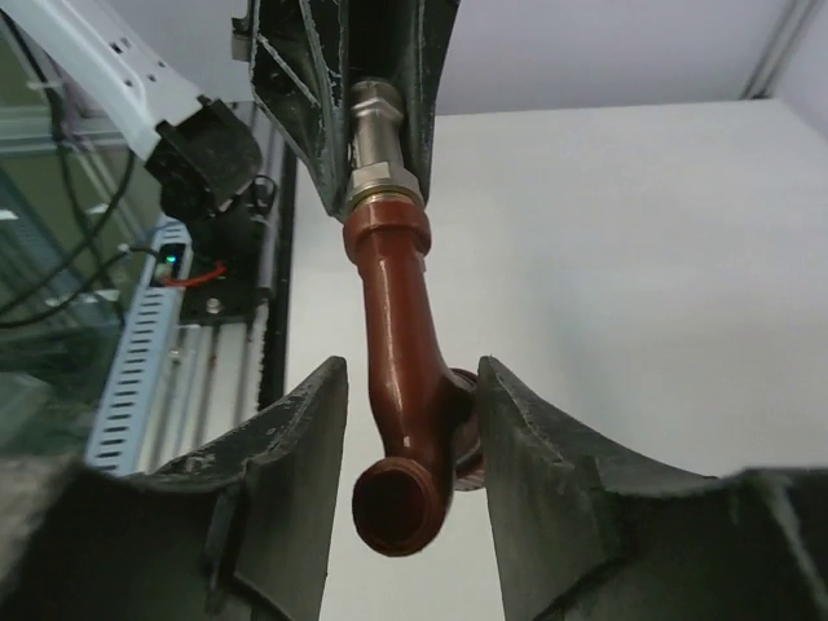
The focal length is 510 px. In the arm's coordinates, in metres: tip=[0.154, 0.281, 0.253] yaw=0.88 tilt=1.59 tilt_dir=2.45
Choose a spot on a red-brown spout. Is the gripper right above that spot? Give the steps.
Red-brown spout: pixel (421, 400)
Where the gripper would land: (411, 367)
Error right in the picture ≈ 0.002 m
Error up in the picture ≈ -0.020 m
Picture right, in the arm's axes = (cos(yaw), sin(yaw)) = (cos(0.88), sin(0.88)) = (0.637, 0.771)
Picture up, in the arm's axes = (-sin(yaw), cos(yaw)) = (-0.771, 0.637)
Move = error right * picture right + error up * picture up = 0.002 * (0.637, 0.771) + (-0.020) * (-0.771, 0.637) = (0.017, -0.011) m
Goal = tip + move = (0.154, 0.281) + (0.017, -0.011) = (0.171, 0.270) m
Distance to move = sqrt(0.017^2 + (-0.011)^2) = 0.02025 m
Lined up (within 0.02 m)? 0.02025 >= 0.02, so no
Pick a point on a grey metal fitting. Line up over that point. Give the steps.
Grey metal fitting: pixel (378, 110)
Where the gripper would land: (411, 367)
Error right in the picture ≈ -0.012 m
Error up in the picture ≈ 0.085 m
Picture right, in the arm's axes = (cos(yaw), sin(yaw)) = (cos(0.88), sin(0.88)) = (0.637, 0.771)
Picture up, in the arm's axes = (-sin(yaw), cos(yaw)) = (-0.771, 0.637)
Move = error right * picture right + error up * picture up = -0.012 * (0.637, 0.771) + 0.085 * (-0.771, 0.637) = (-0.073, 0.045) m
Goal = tip + move = (0.154, 0.281) + (-0.073, 0.045) = (0.081, 0.326) m
Distance to move = sqrt((-0.073)^2 + 0.045^2) = 0.086 m
Lined up before moving (within 0.02 m)? 0.086 >= 0.02, so no
